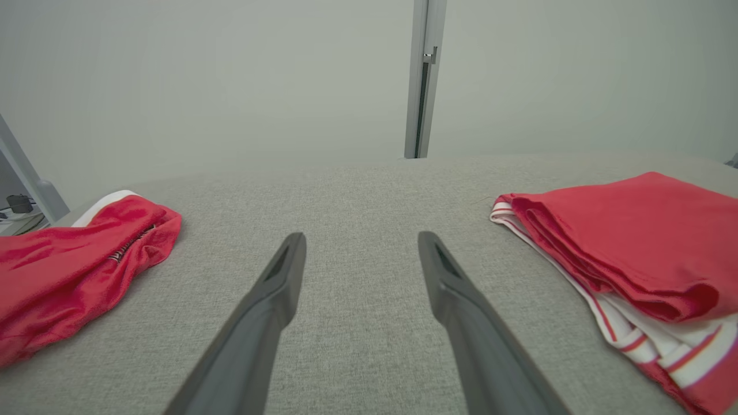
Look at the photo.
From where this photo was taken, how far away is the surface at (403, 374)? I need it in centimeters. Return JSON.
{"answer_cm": 16.2}

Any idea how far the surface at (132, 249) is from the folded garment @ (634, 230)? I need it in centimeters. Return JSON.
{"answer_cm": 40.7}

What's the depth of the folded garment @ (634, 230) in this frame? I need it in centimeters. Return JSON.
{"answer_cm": 21.7}

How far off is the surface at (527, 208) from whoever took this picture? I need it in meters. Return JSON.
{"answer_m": 0.248}

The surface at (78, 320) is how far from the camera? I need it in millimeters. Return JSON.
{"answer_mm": 176}

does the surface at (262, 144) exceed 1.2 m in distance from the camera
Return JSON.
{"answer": false}

